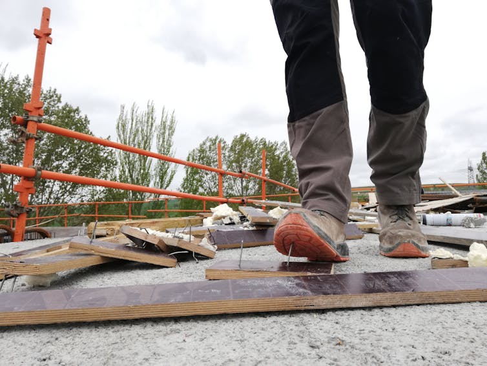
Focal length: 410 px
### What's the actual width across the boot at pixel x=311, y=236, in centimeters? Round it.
roughly 10 cm

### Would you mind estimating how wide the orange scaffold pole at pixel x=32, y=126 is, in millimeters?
roughly 49 mm

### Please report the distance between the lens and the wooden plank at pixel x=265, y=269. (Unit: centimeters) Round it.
roughly 83 cm

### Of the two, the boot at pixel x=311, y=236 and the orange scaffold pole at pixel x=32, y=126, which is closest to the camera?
the boot

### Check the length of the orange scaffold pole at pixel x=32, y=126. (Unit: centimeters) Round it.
roughly 98 cm

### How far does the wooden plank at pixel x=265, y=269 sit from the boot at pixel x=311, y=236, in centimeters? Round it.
roughly 12 cm

